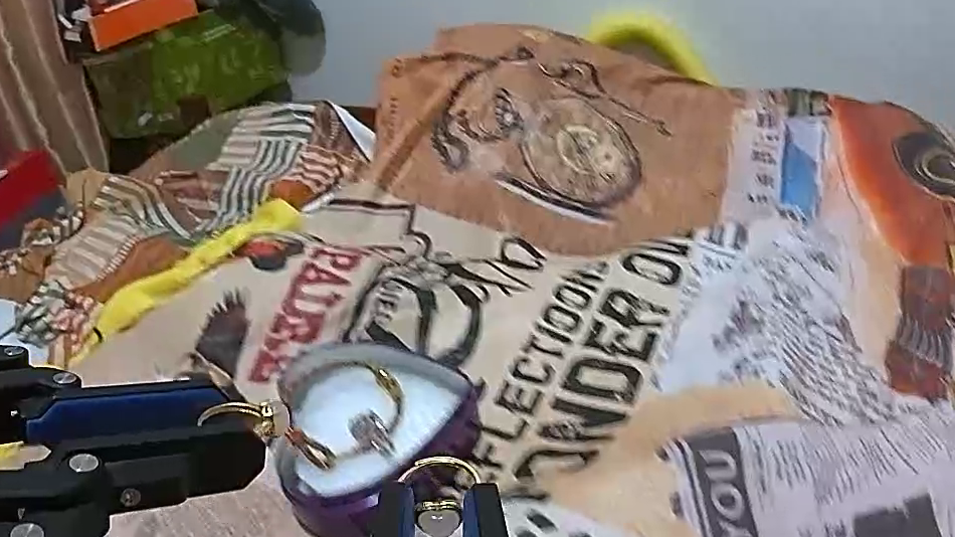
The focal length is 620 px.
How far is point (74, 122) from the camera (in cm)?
156.6
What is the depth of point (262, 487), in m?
0.30
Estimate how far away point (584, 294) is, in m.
0.37
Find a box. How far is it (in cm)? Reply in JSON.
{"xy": [337, 510], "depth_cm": 26.5}
